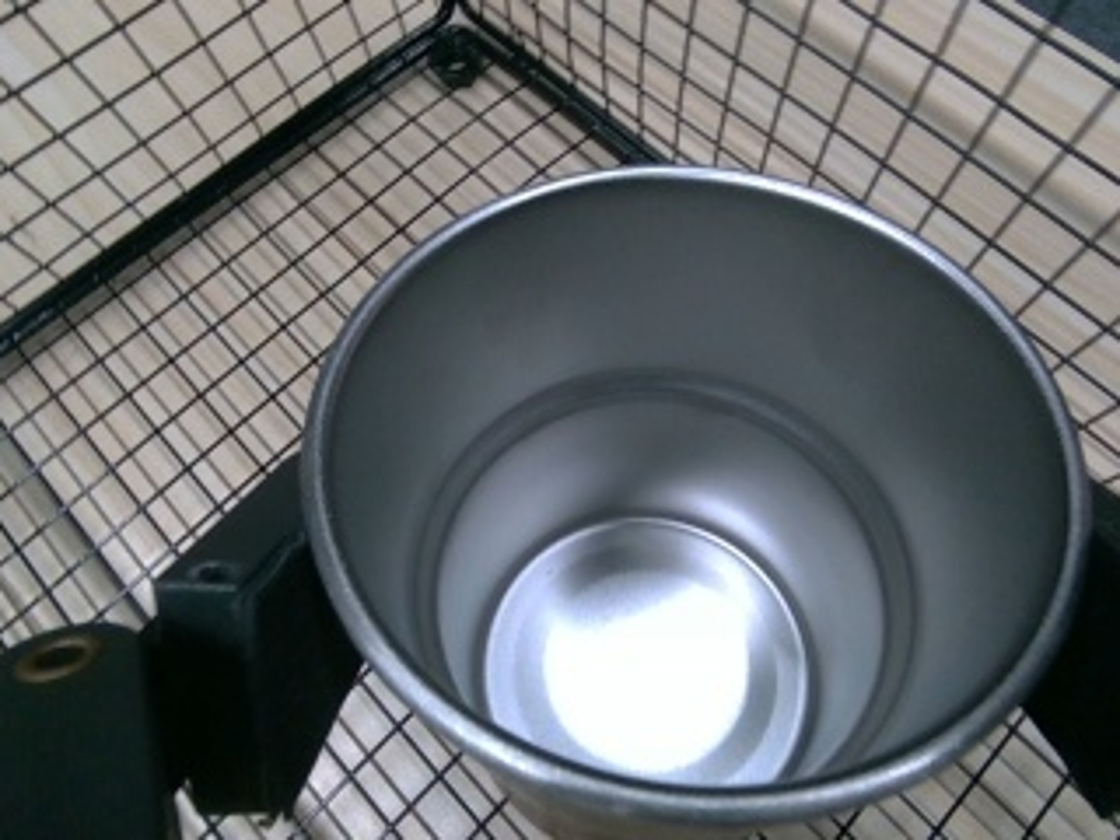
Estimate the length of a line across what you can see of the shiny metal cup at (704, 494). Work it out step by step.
Actual size ~ 6.6 cm
Endpoints: (322, 576), (1065, 417)
Apparent size = sqrt((1065 - 322)**2 + (576 - 417)**2) = 760 px
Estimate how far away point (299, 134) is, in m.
0.213
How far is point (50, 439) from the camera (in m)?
0.186
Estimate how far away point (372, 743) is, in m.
0.162
